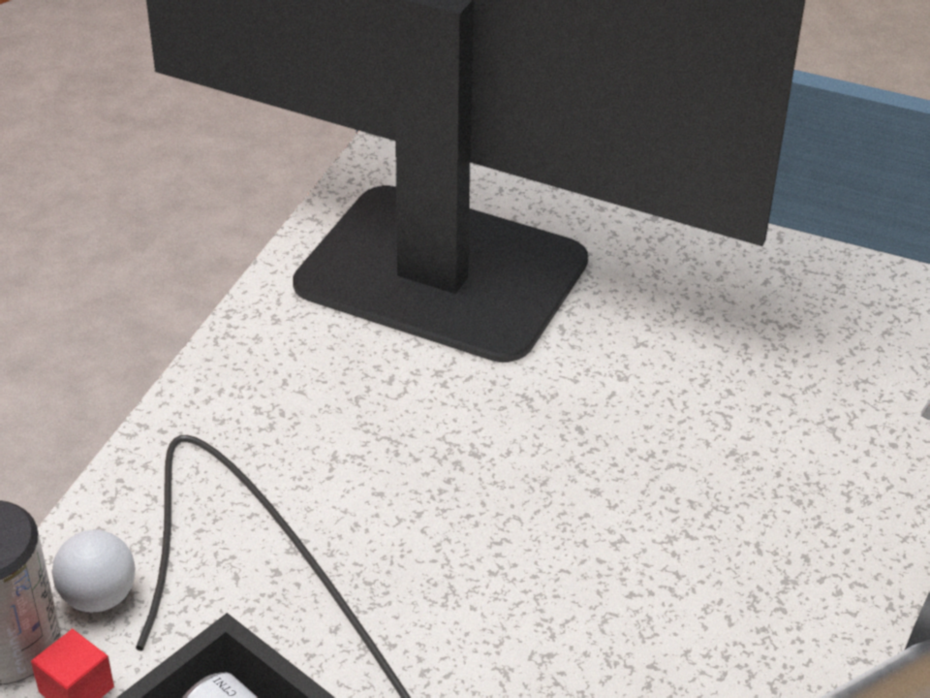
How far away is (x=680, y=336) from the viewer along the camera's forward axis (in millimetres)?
1437

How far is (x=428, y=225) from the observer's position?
1.423m

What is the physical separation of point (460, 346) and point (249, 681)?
1.280 ft

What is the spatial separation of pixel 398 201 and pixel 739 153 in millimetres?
295

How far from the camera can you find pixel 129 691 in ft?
3.508

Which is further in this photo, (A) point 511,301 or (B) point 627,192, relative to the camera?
(A) point 511,301

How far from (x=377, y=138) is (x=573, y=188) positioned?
0.331m

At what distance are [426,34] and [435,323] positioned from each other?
0.250m

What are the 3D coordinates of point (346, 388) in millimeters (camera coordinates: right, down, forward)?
(-95, 31, 1385)

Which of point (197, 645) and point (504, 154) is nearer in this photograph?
point (197, 645)

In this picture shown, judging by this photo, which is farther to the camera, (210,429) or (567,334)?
(567,334)

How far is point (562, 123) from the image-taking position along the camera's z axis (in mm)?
1333

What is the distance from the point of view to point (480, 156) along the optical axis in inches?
54.68

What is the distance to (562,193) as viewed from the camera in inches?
62.29

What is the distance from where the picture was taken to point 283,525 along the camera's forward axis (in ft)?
4.155

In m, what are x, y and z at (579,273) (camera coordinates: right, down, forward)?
(0.098, -0.064, 1.485)

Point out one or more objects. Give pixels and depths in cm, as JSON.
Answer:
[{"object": "cube", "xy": [73, 669], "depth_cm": 113.0}]

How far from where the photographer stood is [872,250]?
5.007 feet
